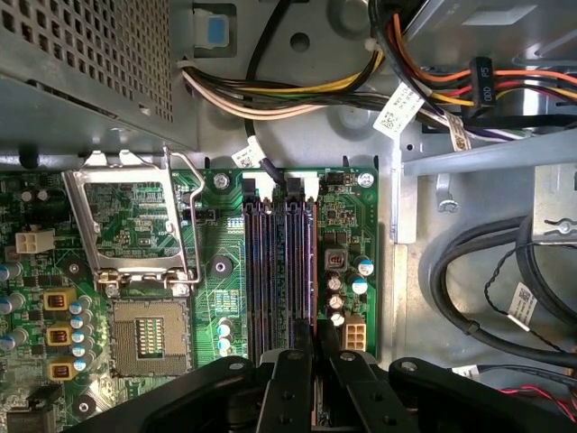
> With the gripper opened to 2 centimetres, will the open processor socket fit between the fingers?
no
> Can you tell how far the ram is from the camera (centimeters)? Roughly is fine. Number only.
16
